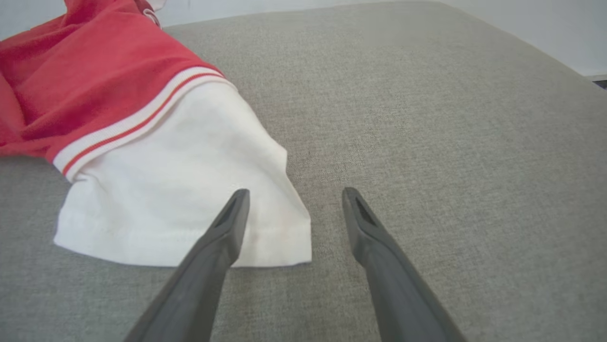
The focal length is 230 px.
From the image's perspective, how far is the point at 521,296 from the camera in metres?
0.104

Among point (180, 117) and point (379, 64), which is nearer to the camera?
point (180, 117)

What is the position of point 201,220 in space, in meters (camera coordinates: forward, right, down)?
(0.122, -0.054, 0.017)

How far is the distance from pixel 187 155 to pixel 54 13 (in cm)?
61.6

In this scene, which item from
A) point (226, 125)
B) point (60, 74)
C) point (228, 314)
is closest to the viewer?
point (228, 314)

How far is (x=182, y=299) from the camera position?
6.1 centimetres

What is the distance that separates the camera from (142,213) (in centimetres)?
12.3

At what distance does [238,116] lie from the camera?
0.412ft

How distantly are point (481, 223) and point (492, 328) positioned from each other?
50 millimetres

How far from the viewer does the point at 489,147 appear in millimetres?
147

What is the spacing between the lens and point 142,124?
134 millimetres

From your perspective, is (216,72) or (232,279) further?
(216,72)

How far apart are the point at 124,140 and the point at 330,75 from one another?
0.155 m

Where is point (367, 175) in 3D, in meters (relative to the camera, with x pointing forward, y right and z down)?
(0.139, 0.037, -0.008)

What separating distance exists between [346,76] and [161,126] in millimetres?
143

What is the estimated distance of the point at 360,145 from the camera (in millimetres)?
150

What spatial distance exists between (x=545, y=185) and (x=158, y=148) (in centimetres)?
22.6

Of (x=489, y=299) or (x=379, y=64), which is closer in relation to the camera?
(x=489, y=299)

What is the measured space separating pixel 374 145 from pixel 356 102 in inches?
1.72

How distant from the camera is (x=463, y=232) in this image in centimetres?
12.0

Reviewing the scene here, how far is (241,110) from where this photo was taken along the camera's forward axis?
128 mm

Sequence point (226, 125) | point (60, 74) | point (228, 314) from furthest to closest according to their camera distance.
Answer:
point (60, 74)
point (226, 125)
point (228, 314)

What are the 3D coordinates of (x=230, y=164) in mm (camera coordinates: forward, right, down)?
(131, -42, -14)
